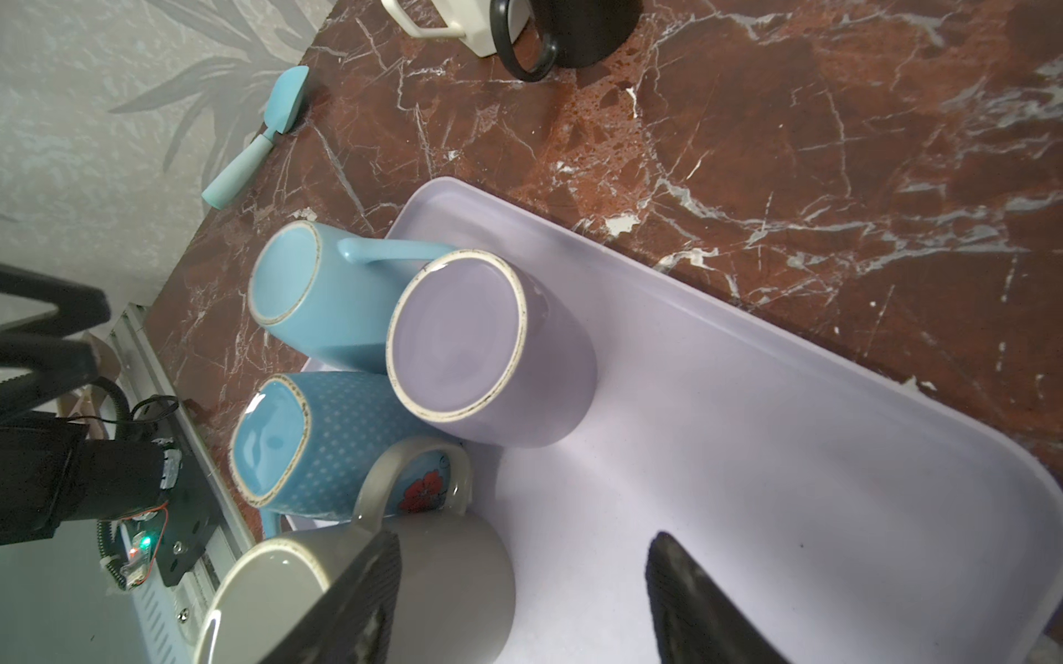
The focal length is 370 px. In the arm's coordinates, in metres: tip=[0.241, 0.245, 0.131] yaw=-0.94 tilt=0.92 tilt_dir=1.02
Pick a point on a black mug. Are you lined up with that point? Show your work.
Black mug: at (584, 29)
Spot straight below the gripper: (614, 516)
Gap right in the picture ~ 0.016 m (measured in the arm's xy plane; from this camera angle, the point appears left of the landing spot)
Gap up in the picture ~ 0.299 m
Picture right, in the arm's axes = (cos(yaw), sin(yaw)) = (cos(-0.94), sin(-0.94)) = (0.590, -0.808)
Picture up, in the arm's axes = (-sin(yaw), cos(yaw)) = (0.808, 0.590)
Move = gap right * picture right + gap up * picture up = 0.016 * (0.590, -0.808) + 0.299 * (0.808, 0.590) = (0.251, 0.163) m
Target = tip + move = (0.241, 0.245) + (0.251, 0.163) = (0.492, 0.408) m
Distance to move = sqrt(0.251**2 + 0.163**2) = 0.299 m
Lined up (within 0.02 m)? 0.299 >= 0.02, so no
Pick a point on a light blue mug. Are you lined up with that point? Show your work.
Light blue mug: at (330, 280)
Spot straight below the gripper: (614, 516)
Gap right in the picture ~ -0.113 m
Gap up in the picture ~ 0.108 m
Picture right, in the arm's axes = (cos(yaw), sin(yaw)) = (cos(-0.94), sin(-0.94)) = (0.590, -0.808)
Picture up, in the arm's axes = (-sin(yaw), cos(yaw)) = (0.808, 0.590)
Move = gap right * picture right + gap up * picture up = -0.113 * (0.590, -0.808) + 0.108 * (0.808, 0.590) = (0.021, 0.155) m
Target = tip + move = (0.241, 0.245) + (0.021, 0.155) = (0.262, 0.400) m
Distance to move = sqrt(0.021**2 + 0.155**2) = 0.156 m
Lined up (within 0.02 m)? 0.156 >= 0.02, so no
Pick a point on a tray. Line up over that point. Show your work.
Tray: at (869, 519)
Spot straight below the gripper: (614, 516)
Gap right in the picture ~ 0.104 m
Gap up in the picture ~ 0.002 m
Picture right, in the arm's axes = (cos(yaw), sin(yaw)) = (cos(-0.94), sin(-0.94)) = (0.590, -0.808)
Picture up, in the arm's axes = (-sin(yaw), cos(yaw)) = (0.808, 0.590)
Move = gap right * picture right + gap up * picture up = 0.104 * (0.590, -0.808) + 0.002 * (0.808, 0.590) = (0.063, -0.083) m
Target = tip + move = (0.241, 0.245) + (0.063, -0.083) = (0.304, 0.162) m
Distance to move = sqrt(0.063**2 + (-0.083)**2) = 0.104 m
Lined up before moving (within 0.02 m)? 0.104 >= 0.02, so no
